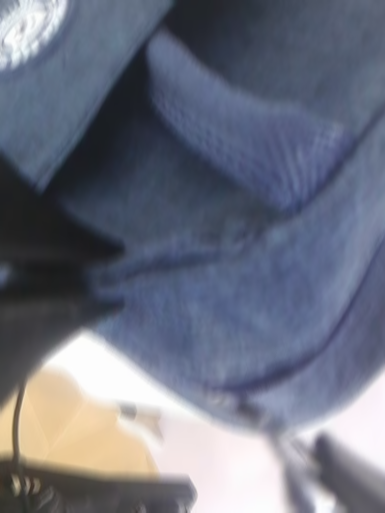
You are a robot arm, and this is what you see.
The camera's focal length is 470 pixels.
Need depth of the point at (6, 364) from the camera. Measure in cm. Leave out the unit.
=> 7
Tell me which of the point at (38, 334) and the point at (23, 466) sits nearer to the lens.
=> point at (38, 334)
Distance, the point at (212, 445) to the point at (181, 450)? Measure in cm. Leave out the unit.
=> 18
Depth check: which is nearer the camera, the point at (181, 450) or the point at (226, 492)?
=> point at (226, 492)
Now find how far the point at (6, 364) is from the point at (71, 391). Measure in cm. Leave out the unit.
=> 184
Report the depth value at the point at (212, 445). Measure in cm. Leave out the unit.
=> 160
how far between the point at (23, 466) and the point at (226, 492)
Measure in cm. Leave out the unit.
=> 110
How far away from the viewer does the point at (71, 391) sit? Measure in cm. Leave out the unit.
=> 180
